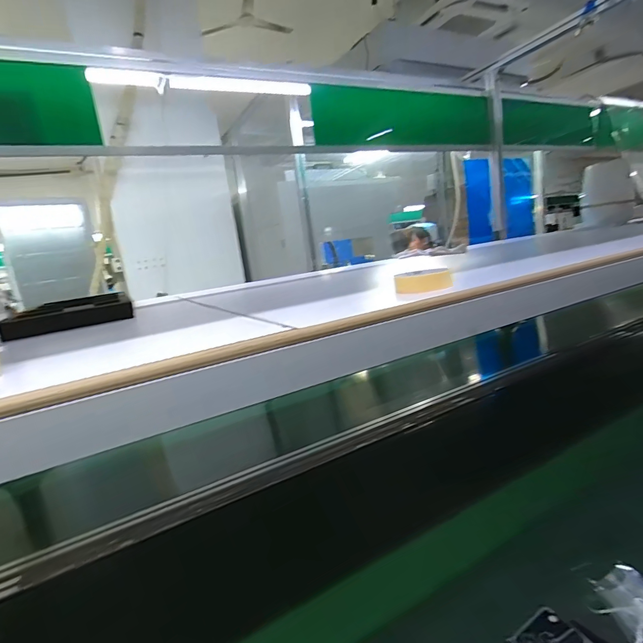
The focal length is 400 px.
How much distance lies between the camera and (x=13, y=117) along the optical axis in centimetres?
115.0

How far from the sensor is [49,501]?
3.749ft

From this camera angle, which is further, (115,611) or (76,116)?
(76,116)

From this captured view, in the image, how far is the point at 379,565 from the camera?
2.368 ft

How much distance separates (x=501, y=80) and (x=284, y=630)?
194.8 centimetres

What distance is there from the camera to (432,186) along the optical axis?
2155 millimetres

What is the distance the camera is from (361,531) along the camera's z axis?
0.741 metres

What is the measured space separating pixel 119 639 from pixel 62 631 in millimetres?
93

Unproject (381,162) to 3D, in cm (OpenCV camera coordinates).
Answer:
(38.7, -103.1, 257.8)

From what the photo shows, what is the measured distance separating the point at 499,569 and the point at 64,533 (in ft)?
3.830

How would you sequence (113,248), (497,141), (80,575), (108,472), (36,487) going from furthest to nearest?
(113,248), (497,141), (108,472), (36,487), (80,575)

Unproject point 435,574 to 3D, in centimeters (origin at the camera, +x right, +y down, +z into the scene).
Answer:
(19.5, 43.3, 68.2)

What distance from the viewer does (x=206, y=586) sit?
2.492 ft

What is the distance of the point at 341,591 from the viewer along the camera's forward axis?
0.736m

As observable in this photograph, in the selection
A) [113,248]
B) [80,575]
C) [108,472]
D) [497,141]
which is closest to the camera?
[80,575]

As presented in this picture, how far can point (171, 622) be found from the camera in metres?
0.723

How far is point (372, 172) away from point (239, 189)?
909mm

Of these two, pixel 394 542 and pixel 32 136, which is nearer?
pixel 394 542

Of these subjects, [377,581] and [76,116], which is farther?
[76,116]

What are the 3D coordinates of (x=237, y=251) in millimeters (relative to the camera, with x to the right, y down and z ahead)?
(-603, -508, 2875)

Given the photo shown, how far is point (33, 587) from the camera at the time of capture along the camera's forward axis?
2.180 feet

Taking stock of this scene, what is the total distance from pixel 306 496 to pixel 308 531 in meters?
0.065

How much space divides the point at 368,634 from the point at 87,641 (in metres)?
0.477
